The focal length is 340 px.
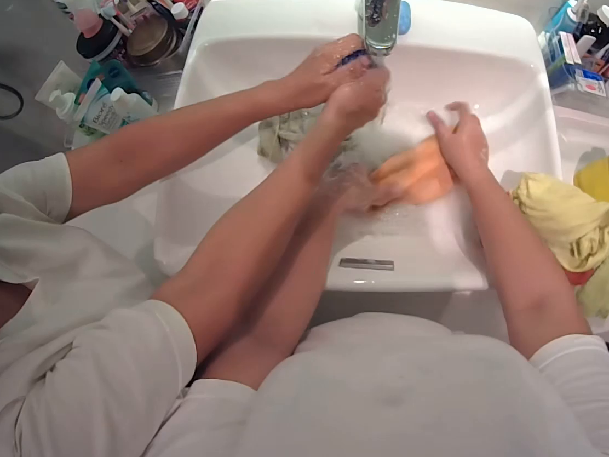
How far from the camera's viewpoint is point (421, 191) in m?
0.492

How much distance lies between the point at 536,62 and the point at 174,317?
588 mm

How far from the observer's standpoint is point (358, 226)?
51.2cm

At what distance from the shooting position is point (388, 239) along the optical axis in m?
0.489

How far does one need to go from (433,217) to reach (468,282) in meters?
0.141

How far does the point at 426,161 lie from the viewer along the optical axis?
1.562 feet

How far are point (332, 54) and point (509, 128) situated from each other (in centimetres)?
31.9

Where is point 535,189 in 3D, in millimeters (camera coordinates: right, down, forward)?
(298, -48, 361)

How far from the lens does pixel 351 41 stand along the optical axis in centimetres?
34.6

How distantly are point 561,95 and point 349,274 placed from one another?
1.631 ft

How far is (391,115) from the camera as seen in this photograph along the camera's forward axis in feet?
1.774

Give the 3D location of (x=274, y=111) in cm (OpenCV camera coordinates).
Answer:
(-3.9, -13.5, 37.8)

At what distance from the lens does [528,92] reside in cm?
41.6

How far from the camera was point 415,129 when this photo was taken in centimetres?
52.6

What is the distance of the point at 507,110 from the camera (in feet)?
1.465

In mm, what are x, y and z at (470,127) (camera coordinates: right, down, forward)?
(241, -150, 436)

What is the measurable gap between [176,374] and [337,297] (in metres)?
0.385
